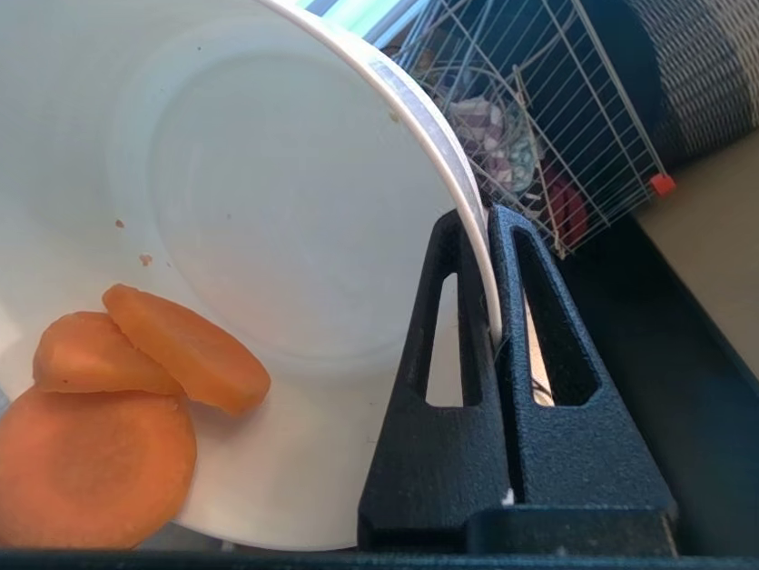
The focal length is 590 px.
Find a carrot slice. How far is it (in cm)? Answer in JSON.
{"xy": [222, 375], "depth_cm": 16.4}
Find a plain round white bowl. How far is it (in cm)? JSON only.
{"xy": [170, 144], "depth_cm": 16.0}
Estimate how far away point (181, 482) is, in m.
0.157
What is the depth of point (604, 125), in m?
0.939
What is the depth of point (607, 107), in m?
0.924
